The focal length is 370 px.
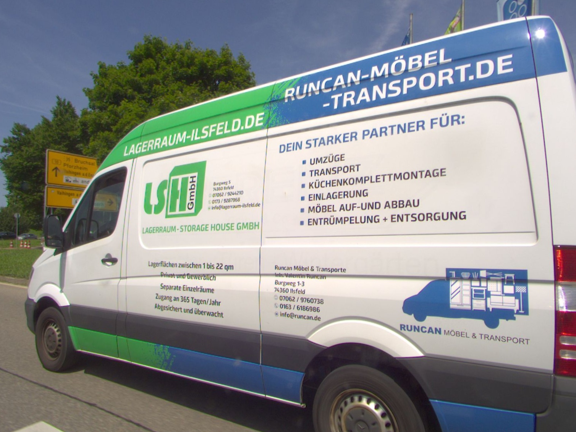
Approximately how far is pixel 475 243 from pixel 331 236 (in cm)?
83

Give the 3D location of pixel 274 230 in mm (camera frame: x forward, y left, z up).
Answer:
(2609, 93, -99)

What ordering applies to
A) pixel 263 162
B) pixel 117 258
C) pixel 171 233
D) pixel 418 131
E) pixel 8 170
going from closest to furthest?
pixel 418 131 < pixel 263 162 < pixel 171 233 < pixel 117 258 < pixel 8 170

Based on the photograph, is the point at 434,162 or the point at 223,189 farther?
the point at 223,189

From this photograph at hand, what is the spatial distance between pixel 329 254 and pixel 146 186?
200 cm

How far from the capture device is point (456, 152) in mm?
2055

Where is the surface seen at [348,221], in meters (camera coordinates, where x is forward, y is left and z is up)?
(2.32, -0.37, -0.03)

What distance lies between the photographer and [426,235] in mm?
2063

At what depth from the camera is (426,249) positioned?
205 cm

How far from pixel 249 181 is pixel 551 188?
183 centimetres

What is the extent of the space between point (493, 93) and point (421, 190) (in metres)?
0.60

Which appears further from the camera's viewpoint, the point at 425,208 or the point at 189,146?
the point at 189,146

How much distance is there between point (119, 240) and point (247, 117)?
1.76 m

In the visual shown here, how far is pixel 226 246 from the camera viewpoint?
2.82 m

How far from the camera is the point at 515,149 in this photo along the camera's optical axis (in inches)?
75.2

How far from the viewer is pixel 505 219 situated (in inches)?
73.4

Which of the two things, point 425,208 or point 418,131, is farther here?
point 418,131

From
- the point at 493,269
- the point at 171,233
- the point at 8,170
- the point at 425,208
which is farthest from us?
the point at 8,170

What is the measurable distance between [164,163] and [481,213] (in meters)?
2.57

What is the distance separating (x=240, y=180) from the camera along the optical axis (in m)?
2.84

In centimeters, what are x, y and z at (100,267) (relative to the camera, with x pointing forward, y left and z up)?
(363, 181, -48)

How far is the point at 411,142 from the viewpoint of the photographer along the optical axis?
220cm

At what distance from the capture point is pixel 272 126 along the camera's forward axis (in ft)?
9.01
